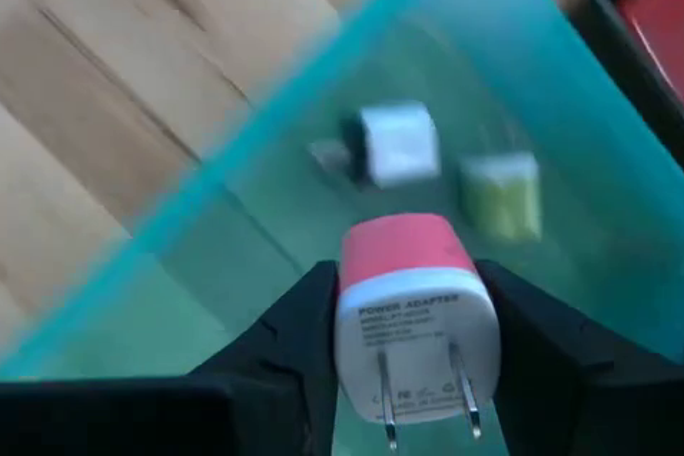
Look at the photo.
Question: Can you estimate how wide the pink-topped plug adapter at x=415, y=316 actually is? Use cm. Digits only.
Answer: 2.9

Question: Which would the camera see as farther away: the pink-topped plug adapter at x=415, y=316 or the lavender-white adapter at x=397, y=142?
Answer: lavender-white adapter

Question: Tell me how long the pink-topped plug adapter at x=415, y=316 is, end to end. Use cm. Digits only.
Answer: 4.2

Question: Depth reading at the translucent green tray at x=620, y=228? Use cm. Digits only.
Answer: 24.2

